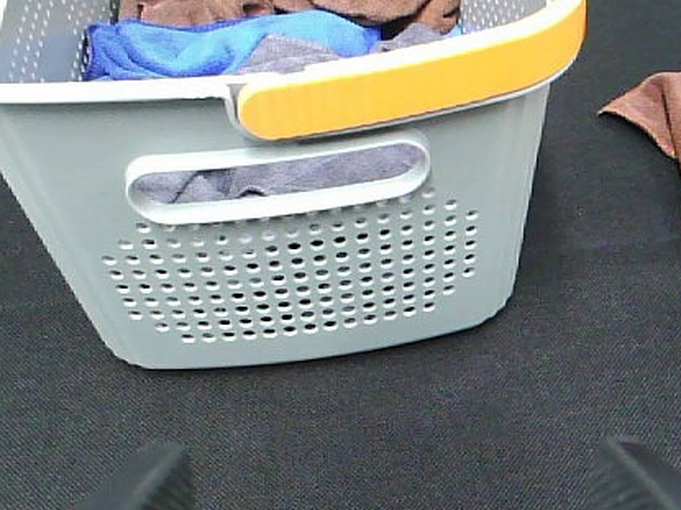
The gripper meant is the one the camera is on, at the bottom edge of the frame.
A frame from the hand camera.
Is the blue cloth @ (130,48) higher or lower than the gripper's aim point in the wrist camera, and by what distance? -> up: 1.3 inches
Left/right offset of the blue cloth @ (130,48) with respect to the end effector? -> left: 5.9 inches
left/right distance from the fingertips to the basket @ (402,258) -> right: 0.4 inches
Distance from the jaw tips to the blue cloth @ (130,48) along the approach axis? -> 16.1 inches
